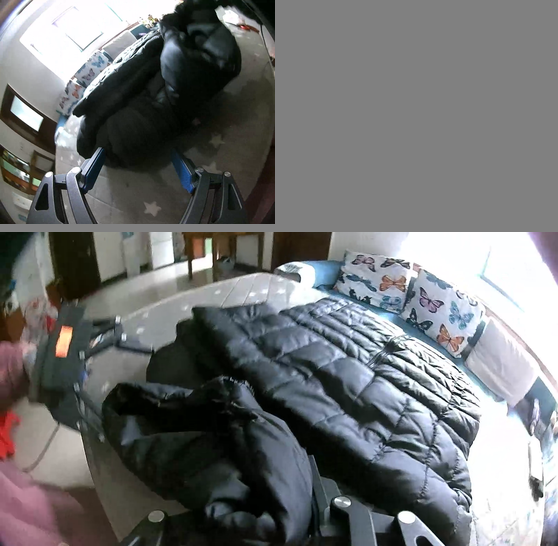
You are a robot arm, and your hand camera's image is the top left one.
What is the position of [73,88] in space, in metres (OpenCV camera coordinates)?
(-1.236, -0.567, 1.634)

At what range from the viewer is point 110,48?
159.2 cm

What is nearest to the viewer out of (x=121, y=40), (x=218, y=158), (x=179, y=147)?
(x=218, y=158)

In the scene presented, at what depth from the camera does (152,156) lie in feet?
0.452

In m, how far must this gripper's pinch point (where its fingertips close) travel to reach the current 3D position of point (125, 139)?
0.028

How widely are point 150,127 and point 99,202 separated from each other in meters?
0.177

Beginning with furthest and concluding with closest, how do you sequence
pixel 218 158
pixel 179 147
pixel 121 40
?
pixel 121 40, pixel 179 147, pixel 218 158

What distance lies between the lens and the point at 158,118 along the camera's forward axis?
0.105 metres

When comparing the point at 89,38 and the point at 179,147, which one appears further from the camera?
the point at 89,38

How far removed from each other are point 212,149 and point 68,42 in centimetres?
328.6

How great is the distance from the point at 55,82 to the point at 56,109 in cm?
58.8

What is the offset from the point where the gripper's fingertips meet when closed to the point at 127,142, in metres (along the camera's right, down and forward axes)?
(-0.011, -0.009, -0.022)

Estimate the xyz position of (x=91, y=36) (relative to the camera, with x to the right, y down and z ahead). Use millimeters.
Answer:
(-1320, -2282, 2001)

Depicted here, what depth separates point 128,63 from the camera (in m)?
0.110

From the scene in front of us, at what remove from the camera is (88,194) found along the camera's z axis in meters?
0.162

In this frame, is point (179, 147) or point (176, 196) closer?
point (176, 196)

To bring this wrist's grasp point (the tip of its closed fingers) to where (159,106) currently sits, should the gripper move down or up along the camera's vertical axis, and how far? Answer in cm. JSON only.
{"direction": "up", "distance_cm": 4.7}

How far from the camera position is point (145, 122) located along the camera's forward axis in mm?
105

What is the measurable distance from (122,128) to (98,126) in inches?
1.53

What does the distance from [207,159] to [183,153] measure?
0.032 m

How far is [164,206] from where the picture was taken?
0.088 m

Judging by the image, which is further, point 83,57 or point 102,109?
point 83,57

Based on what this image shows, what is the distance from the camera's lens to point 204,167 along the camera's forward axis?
0.091 metres

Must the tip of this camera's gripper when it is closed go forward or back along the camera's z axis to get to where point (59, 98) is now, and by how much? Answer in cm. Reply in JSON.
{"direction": "forward", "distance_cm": 161.1}

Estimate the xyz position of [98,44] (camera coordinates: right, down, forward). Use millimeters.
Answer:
(-1046, -1949, 2094)

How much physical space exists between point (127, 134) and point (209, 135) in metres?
0.099

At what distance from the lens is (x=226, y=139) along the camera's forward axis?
0.295ft
